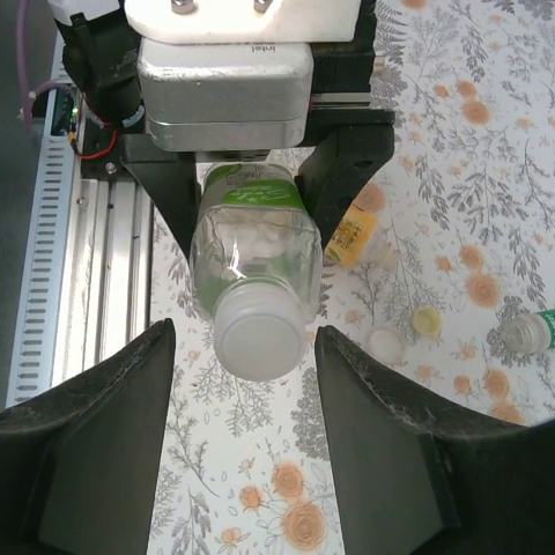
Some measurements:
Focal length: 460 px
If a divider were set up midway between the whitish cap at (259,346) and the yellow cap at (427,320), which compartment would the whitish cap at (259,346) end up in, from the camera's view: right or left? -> Left.
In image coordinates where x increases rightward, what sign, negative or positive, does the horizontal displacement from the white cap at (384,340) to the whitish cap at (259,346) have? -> Negative.
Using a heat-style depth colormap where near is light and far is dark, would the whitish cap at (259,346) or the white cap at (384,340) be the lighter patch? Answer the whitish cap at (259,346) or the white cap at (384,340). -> The whitish cap.
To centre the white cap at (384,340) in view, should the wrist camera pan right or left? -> Right.
